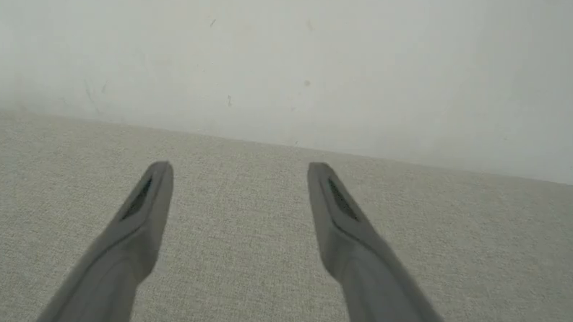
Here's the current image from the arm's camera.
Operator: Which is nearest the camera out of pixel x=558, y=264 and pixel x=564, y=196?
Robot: Pixel x=558, y=264.
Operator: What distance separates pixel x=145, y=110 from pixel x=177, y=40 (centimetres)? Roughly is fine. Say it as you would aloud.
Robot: Sixteen centimetres.
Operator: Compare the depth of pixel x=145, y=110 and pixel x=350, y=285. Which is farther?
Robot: Pixel x=145, y=110.
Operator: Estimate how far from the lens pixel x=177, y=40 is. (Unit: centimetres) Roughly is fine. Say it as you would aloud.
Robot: Fifty-five centimetres.
